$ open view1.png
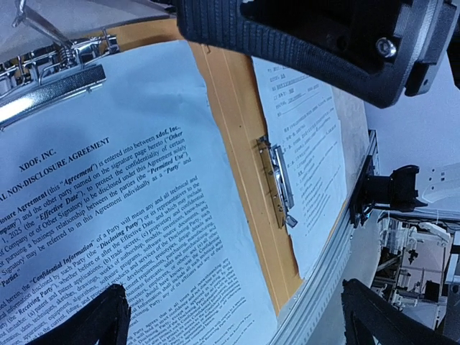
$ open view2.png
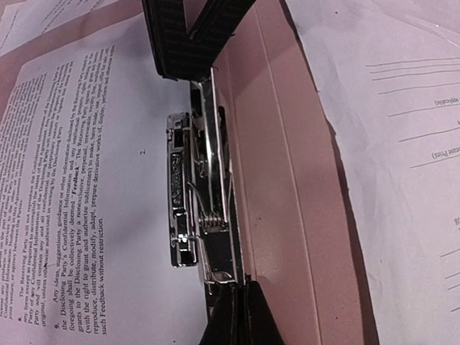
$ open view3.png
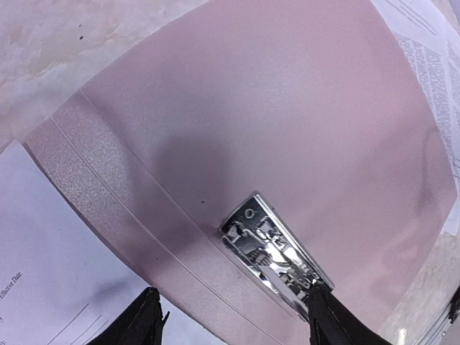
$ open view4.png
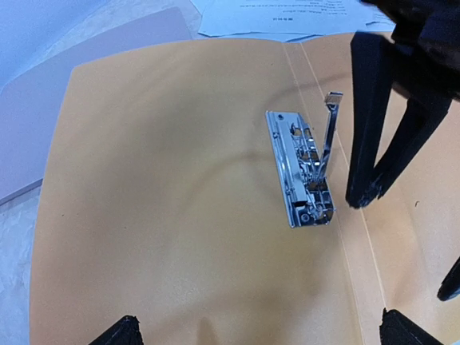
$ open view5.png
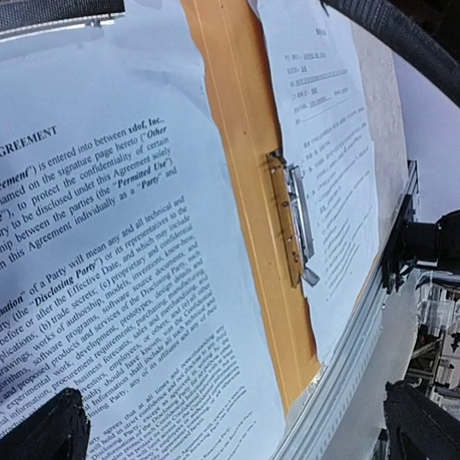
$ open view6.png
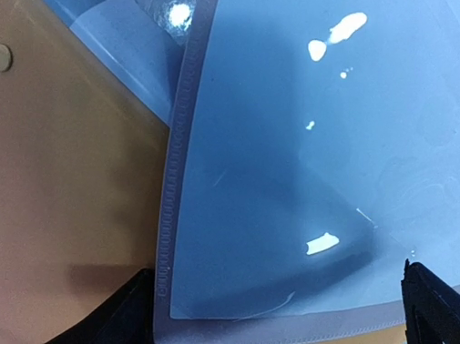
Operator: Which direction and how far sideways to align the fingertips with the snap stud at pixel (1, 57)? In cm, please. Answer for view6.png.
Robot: 7.9 centimetres to the left
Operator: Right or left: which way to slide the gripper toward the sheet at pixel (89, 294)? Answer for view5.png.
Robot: left
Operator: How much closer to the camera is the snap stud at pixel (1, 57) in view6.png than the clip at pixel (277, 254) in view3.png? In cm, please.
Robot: 7.9 centimetres
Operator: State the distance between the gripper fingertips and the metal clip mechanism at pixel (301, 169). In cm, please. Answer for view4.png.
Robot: 13.1 centimetres
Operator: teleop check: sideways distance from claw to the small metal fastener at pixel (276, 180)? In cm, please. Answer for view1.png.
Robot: 4.1 centimetres to the right
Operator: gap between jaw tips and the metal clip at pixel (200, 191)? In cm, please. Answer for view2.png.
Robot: 4.2 centimetres
